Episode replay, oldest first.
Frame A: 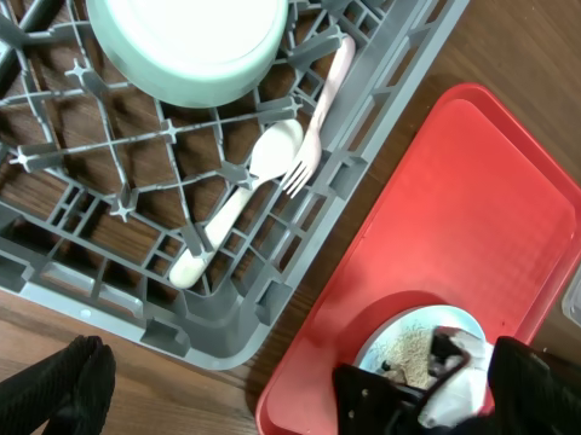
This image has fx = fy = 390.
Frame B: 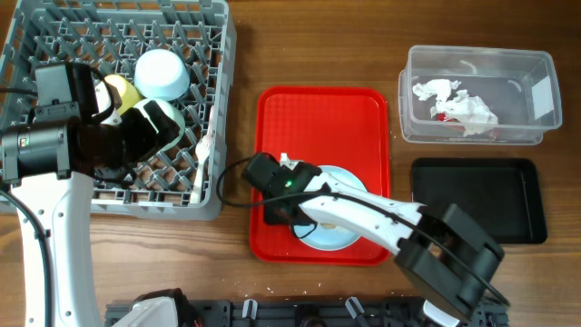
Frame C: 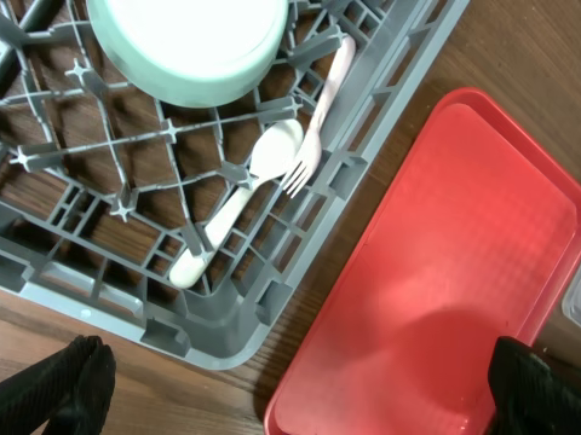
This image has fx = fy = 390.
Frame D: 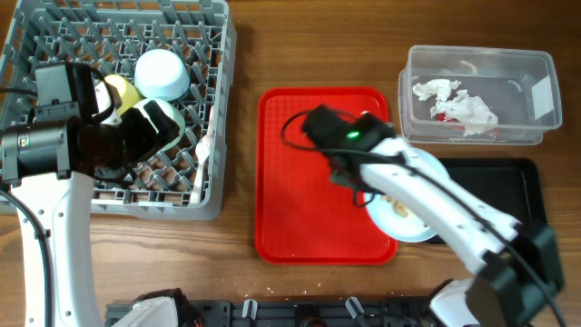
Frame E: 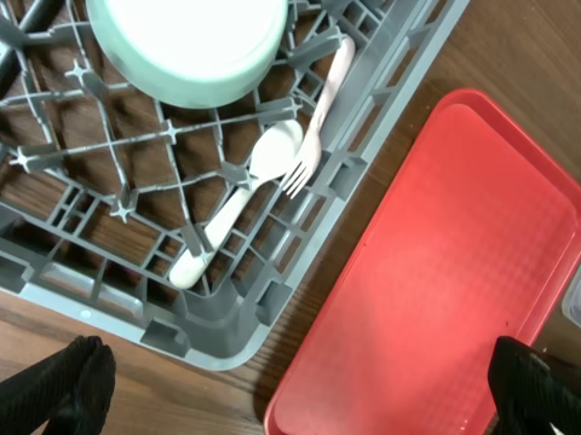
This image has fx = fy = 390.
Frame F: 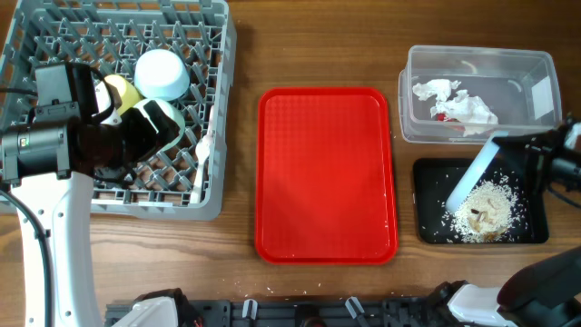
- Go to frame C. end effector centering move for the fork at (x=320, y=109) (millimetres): right 14 / up 14
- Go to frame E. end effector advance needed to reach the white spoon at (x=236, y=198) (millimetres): 215
